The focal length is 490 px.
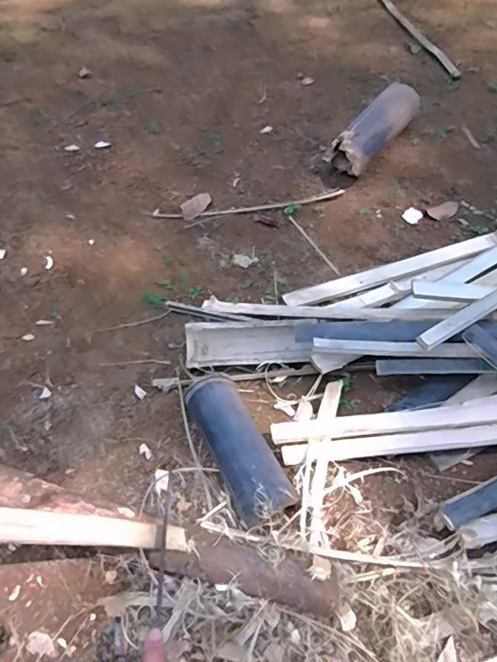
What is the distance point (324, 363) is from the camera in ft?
2.815

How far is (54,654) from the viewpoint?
0.631m

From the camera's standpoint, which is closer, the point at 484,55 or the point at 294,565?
the point at 294,565

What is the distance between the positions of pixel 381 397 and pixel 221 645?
0.461 m

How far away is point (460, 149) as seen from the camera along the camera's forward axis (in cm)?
128.1

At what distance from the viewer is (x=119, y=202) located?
119.3 centimetres

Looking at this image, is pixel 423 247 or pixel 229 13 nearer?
pixel 423 247

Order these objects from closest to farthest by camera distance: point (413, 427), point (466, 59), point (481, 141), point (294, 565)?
point (294, 565)
point (413, 427)
point (481, 141)
point (466, 59)

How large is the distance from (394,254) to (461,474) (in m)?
0.495

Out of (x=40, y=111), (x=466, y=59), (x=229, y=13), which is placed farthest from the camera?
(x=229, y=13)

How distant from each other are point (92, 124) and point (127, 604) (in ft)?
4.080

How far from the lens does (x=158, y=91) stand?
147.9cm

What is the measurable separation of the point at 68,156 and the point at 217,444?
0.936 m

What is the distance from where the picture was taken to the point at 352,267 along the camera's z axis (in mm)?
1051

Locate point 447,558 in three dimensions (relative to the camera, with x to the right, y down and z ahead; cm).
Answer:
(27.4, 31.3, 67.8)

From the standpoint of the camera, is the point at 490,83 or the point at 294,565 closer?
the point at 294,565

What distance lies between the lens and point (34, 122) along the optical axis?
1392 millimetres

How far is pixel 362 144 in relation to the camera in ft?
3.851

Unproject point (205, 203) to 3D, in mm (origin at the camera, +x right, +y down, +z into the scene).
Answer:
(-103, -303, 1173)

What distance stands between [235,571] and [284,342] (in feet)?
1.338

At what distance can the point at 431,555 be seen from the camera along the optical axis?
0.686 meters

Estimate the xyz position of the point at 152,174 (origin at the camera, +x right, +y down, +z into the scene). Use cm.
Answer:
(-24.5, -39.8, 125.5)

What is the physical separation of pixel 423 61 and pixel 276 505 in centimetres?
145.4
